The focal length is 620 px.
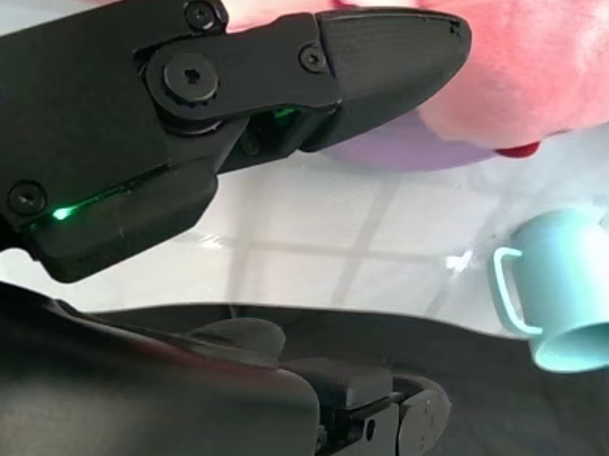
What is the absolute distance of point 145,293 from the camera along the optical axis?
0.504m

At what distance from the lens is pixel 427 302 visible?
53.5cm

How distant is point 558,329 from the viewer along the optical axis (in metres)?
0.381

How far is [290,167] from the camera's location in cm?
39.1

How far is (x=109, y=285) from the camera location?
493mm

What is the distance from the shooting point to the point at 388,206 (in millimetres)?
427

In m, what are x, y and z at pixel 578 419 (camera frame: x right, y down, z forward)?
(0.431, 0.301, 0.932)

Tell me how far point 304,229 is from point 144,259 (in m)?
0.123

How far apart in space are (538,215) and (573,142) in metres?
0.074

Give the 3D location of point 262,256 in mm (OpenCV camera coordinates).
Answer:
(-32, 22, 468)

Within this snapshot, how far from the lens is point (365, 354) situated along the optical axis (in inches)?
33.31

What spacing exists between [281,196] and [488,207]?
5.79 inches

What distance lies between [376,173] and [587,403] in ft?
2.495

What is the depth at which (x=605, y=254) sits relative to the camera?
16.25 inches

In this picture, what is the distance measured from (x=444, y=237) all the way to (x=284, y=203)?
12.7 cm

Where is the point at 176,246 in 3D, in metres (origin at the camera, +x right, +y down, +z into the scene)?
(-0.093, 0.014, 0.453)

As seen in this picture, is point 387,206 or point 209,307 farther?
point 209,307

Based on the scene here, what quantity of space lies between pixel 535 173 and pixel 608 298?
9.4 centimetres

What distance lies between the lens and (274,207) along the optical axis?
0.424 m

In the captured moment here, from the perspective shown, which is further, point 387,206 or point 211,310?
point 211,310
